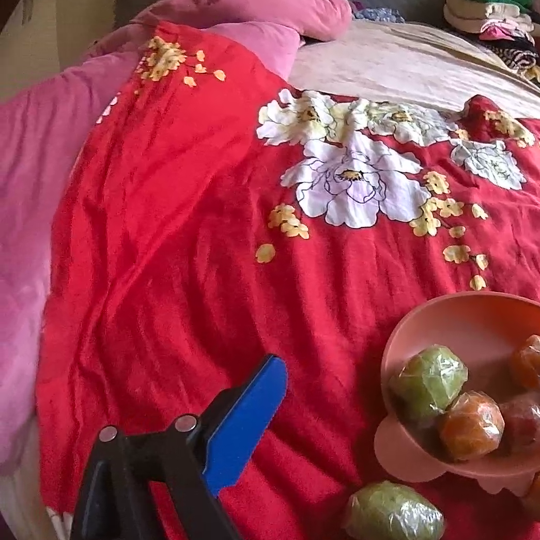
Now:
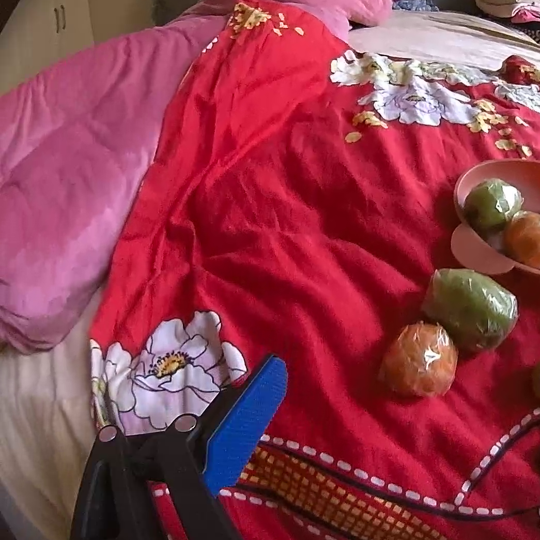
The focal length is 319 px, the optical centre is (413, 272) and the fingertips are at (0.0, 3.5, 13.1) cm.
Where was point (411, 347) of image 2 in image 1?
out of view
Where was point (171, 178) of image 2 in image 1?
[70, 314]
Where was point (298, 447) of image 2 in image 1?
out of view
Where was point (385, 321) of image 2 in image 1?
[306, 535]
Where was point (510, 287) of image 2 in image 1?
[440, 492]
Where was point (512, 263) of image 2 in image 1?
[445, 467]
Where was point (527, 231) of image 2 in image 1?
[466, 436]
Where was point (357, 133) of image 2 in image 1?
[270, 247]
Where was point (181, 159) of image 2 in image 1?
[76, 289]
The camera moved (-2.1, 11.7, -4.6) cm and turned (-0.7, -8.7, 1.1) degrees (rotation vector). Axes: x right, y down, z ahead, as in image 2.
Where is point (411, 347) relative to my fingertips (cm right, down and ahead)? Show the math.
Match in image 1: out of view, so can't triangulate
Estimated depth ≈ 15.0 cm
Right of the camera = (x − centre x) × depth ÷ focal length = (411 − 413) × 15.0 ÷ 319 = -0.1 cm
Down from the camera = (y − centre y) × depth ÷ focal length = (347 − 272) × 15.0 ÷ 319 = 3.5 cm
From the fingertips = (right, down, depth) − fingertips = (-0.1, 3.5, 15.0) − (0.0, 3.5, 13.1) = (-0.1, 0.0, 1.9) cm
Between the fingers? no
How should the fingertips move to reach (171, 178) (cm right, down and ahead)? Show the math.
Match in image 1: (70, 314)
Lens distortion: too large to triangulate
Estimated depth ≈ 21.4 cm
Right of the camera ≈ -21.5 cm
Down from the camera ≈ -8.3 cm
From the fingertips = (right, down, depth) − fingertips = (-21.5, -8.3, 21.4) − (0.0, 3.5, 13.1) = (-21.5, -11.8, 8.3) cm
Between the fingers? no
